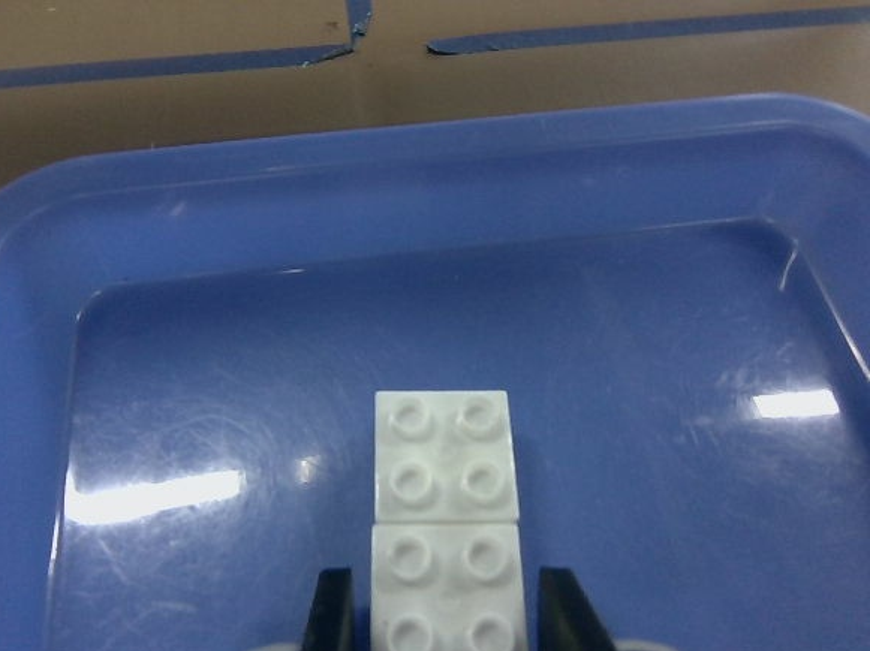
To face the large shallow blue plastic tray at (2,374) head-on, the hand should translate 109 millimeters to the left and 52 millimeters up.
